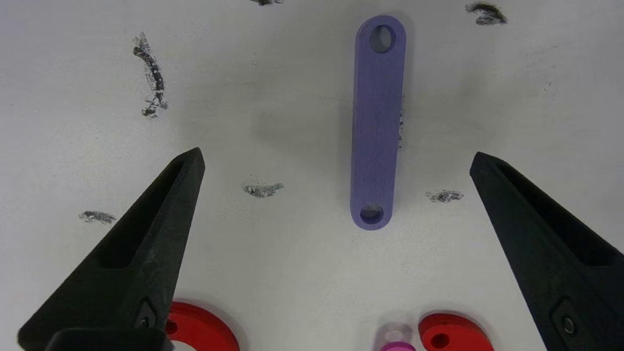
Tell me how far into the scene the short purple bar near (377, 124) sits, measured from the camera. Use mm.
It's roughly 139 millimeters from the lens.
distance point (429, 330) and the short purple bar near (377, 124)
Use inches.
The distance is about 4.4 inches.
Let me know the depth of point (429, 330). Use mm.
Looks like 174 millimeters.
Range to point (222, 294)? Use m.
That's 0.176 meters.
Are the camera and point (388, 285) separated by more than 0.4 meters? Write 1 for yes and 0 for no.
0
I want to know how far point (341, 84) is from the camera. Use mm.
142 millimeters from the camera.
